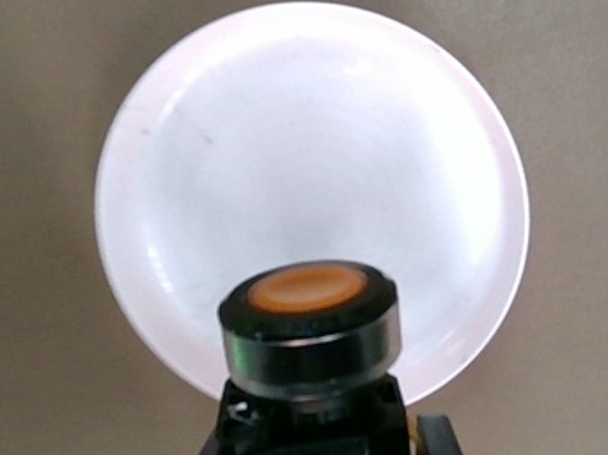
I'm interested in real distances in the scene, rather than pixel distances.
Determine the distance from pixel 300,225 to pixel 135,340. -> About 0.099 m
Depth order question: does pixel 112,41 come after pixel 256,395 going away from the camera? Write 1 for yes and 0 for no. -> 1
Distance of pixel 135,340 from camera < 0.8 m? Write 1 for yes and 0 for no. -> 1
0.47 m — is pixel 300,225 closer than that to the camera? Write 1 for yes and 0 for no. -> 1
Camera-to-pixel 481,174 range? -> About 0.280 m
the depth at pixel 210,243? -> About 0.311 m
What's the 3D distance pixel 210,243 to pixel 256,395? -> About 0.183 m
